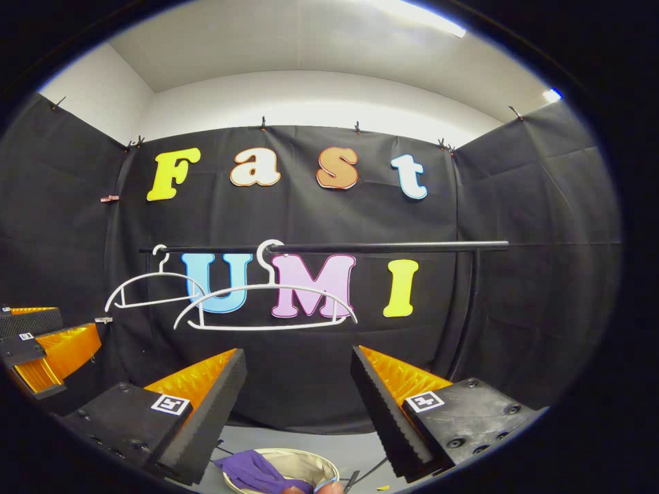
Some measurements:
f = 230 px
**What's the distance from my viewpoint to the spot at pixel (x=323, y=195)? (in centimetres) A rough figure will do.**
~95 centimetres

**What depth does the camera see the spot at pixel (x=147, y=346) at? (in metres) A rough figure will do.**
~0.67 metres

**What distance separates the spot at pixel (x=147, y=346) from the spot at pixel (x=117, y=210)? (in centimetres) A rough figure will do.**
~78 centimetres

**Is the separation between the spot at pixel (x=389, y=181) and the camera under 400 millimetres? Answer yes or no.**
no

